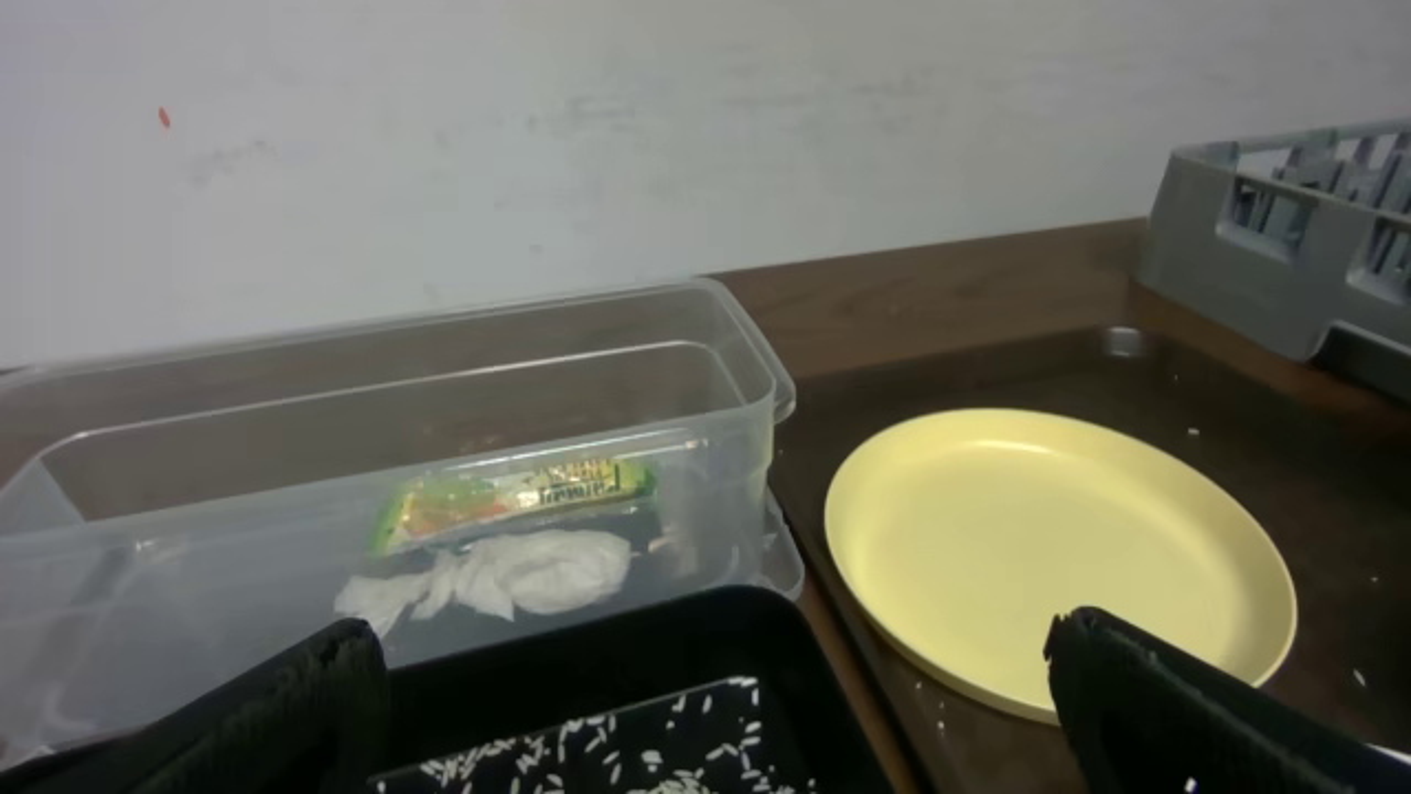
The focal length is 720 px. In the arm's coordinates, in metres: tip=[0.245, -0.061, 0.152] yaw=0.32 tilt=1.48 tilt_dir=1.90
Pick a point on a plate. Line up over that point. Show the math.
Plate: pixel (1010, 517)
Where the gripper would land: below the image
Error right in the image ≈ 0.140 m
Error up in the image ≈ 0.200 m
Image right, in the arm's axes = (cos(yaw), sin(yaw)) = (cos(0.32), sin(0.32)) = (0.949, 0.315)
Image up, in the arm's axes = (-sin(yaw), cos(yaw)) = (-0.315, 0.949)
Move = error right × image right + error up × image up = 0.140 × (0.949, 0.315) + 0.200 × (-0.315, 0.949) = (0.070, 0.234) m
Target = tip + move = (0.245, -0.061) + (0.070, 0.234) = (0.315, 0.173) m
Length of the move = √(0.070² + 0.234²) = 0.244 m
Already lined up (within 0.02 m)? 0.244 ≥ 0.02, so no
